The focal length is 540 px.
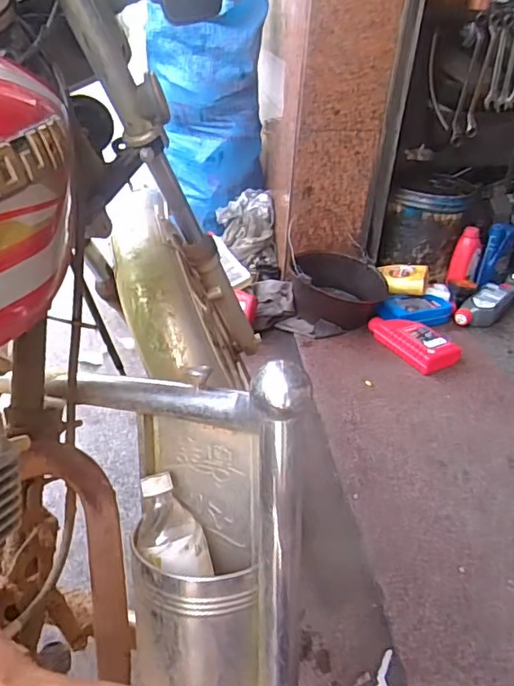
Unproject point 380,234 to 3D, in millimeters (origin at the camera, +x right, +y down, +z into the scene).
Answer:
(368, -324, 1598)

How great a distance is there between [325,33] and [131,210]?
29.78 inches

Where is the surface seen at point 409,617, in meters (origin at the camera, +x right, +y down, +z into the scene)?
(0.234, 0.421, 0.852)

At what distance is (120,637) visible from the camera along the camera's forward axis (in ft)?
1.84

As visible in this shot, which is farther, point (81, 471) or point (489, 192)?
point (489, 192)

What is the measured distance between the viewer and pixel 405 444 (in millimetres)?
1173

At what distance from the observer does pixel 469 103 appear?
152.6cm

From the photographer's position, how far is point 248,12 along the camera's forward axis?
4.851 feet

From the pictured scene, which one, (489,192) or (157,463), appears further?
(489,192)

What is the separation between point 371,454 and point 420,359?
357 mm

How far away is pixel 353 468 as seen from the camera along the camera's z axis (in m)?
1.11

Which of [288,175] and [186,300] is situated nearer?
[186,300]

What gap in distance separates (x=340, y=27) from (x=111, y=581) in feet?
4.10

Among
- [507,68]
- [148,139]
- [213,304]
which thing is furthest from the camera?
[507,68]

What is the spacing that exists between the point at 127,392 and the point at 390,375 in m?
0.95

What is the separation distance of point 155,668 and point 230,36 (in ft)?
5.00

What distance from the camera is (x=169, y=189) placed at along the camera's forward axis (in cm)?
67.2

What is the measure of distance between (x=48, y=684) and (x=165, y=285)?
1.539 ft

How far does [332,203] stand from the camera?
1515 millimetres

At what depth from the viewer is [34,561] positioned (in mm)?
561

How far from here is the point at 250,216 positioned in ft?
5.68

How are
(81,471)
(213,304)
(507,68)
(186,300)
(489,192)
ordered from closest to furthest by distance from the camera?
(81,471) → (186,300) → (213,304) → (507,68) → (489,192)

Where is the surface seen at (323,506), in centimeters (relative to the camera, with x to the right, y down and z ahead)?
(12.8, 31.2, 104.6)
